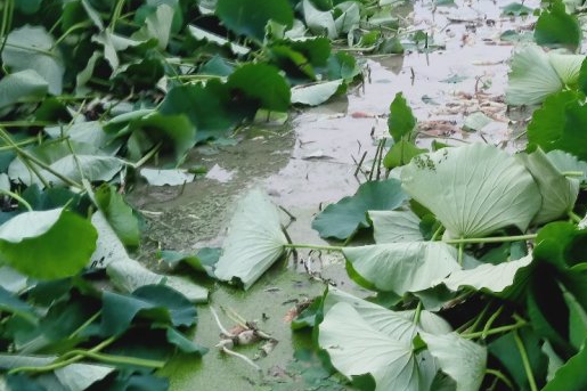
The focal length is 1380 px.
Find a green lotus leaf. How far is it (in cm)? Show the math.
Pixel: (473, 189)
Endpoints: (399, 173), (541, 203)
Span in pixels = √((541 − 399)² + (203 − 173)²) = 145 px
True span ≈ 47.9 cm
Depth = focal length × true span ÷ span in pixels = 1380 × 47.9 ÷ 145 = 455.9 cm
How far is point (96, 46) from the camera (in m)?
6.832
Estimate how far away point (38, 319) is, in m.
4.444
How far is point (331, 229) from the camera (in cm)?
525.2
